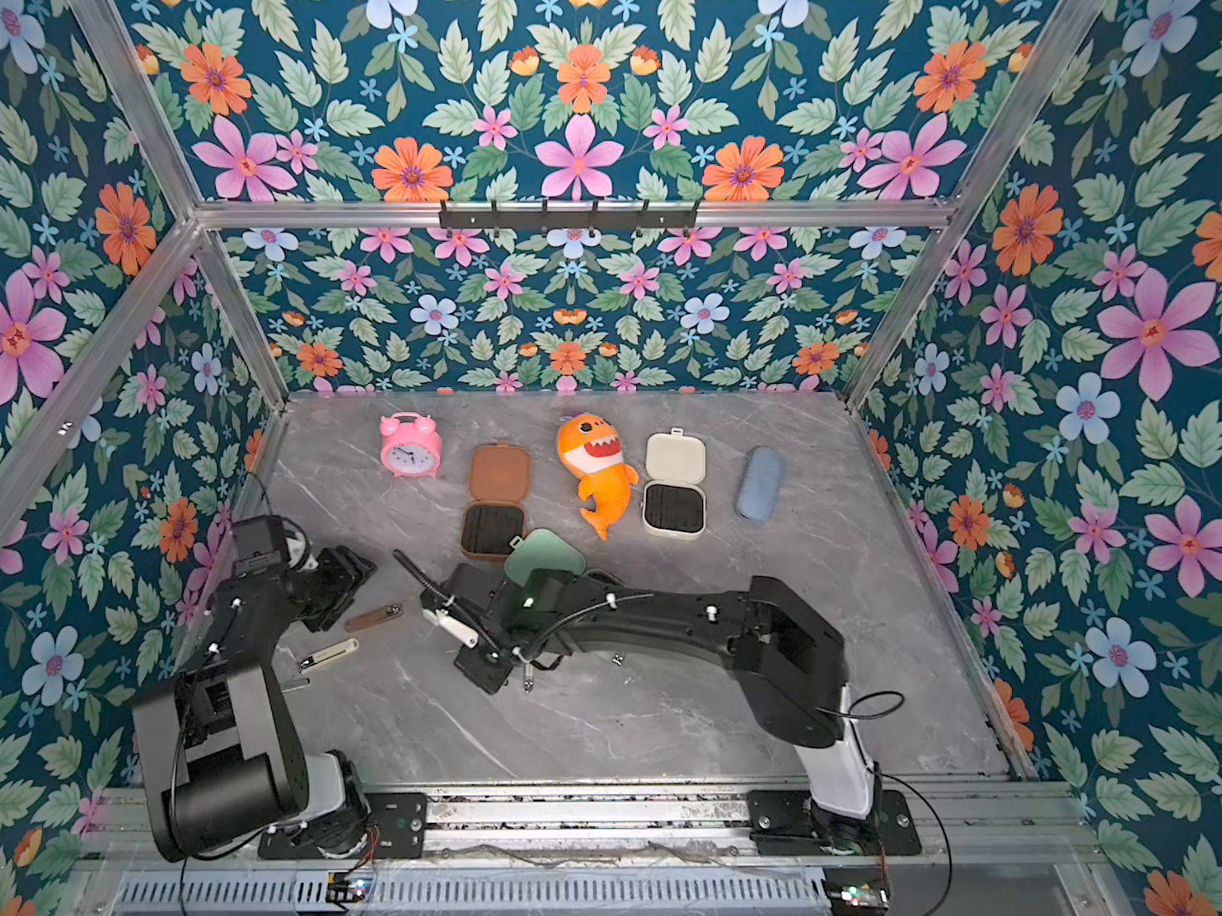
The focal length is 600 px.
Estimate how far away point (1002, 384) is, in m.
0.89
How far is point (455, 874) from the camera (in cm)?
72.4
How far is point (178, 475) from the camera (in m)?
0.96
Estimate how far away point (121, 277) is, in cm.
82.1
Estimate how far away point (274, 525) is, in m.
0.75
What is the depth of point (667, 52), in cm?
78.8
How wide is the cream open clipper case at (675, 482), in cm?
10.7
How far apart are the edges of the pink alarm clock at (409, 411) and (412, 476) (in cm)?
13.1
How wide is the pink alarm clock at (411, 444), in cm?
10.3
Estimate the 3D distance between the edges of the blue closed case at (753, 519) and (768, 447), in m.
0.16
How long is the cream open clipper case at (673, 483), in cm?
23.0
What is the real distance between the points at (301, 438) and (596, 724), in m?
0.75
